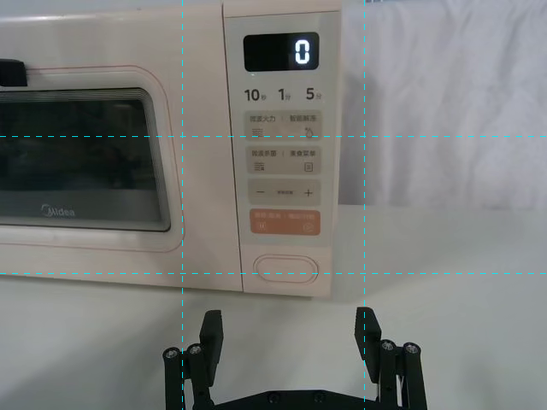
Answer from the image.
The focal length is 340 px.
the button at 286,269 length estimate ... 0.058 m
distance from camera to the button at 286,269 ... 0.299 m
